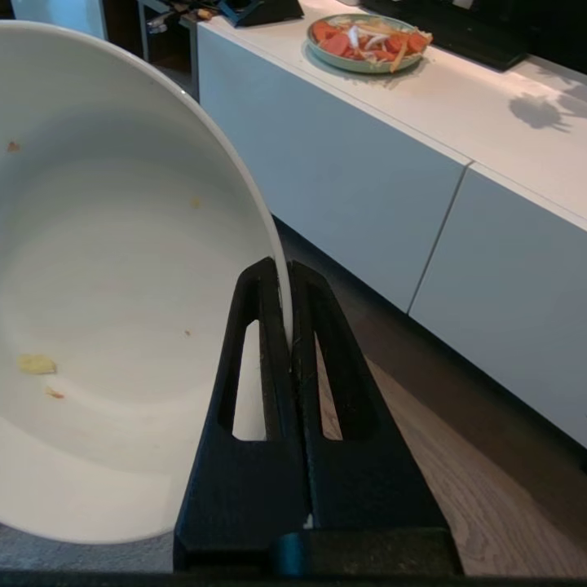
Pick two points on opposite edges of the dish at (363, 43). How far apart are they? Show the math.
Physical size ≈ 18.5 cm
Endpoints: (308, 36), (424, 51)
Apparent size = sqrt((424 - 308)^2 + (51 - 36)^2) = 117 px
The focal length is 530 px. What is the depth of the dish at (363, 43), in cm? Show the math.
Depth = focal length * physical size / apparent size = 530 * 18.5 / 117 = 83.8 cm
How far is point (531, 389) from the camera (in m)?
0.758
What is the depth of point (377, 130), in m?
0.752
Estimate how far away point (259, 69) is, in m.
0.883
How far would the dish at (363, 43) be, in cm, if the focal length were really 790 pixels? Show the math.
Depth = focal length * physical size / apparent size = 790 * 18.5 / 117 = 124.9 cm
